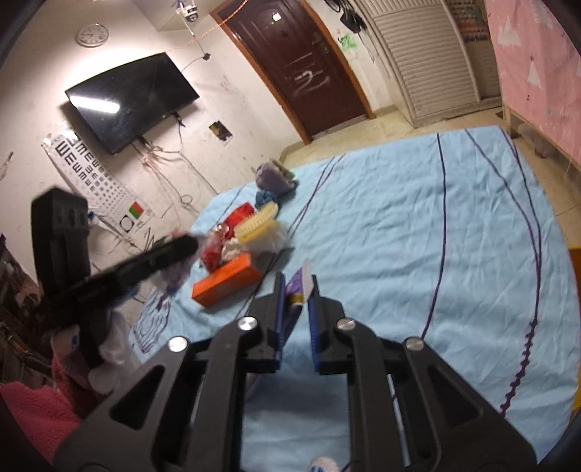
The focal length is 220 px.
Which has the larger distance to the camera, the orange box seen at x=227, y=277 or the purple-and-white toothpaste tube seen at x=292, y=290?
the orange box
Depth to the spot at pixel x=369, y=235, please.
19.8 cm
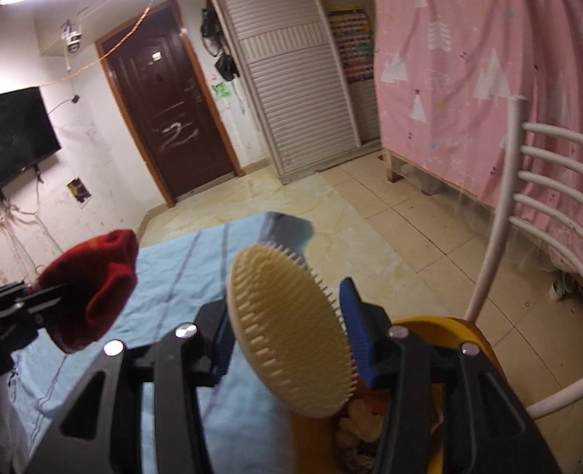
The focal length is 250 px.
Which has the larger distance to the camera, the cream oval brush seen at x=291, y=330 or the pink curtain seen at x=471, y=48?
the pink curtain
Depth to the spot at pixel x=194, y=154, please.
236.0 cm
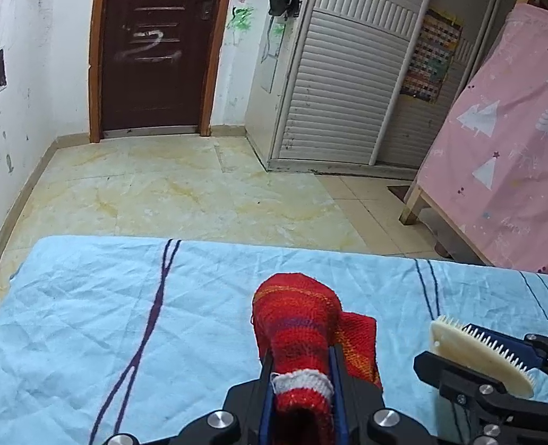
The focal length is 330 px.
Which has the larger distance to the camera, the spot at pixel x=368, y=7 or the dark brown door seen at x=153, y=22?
the dark brown door seen at x=153, y=22
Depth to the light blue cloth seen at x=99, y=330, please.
16.9 cm
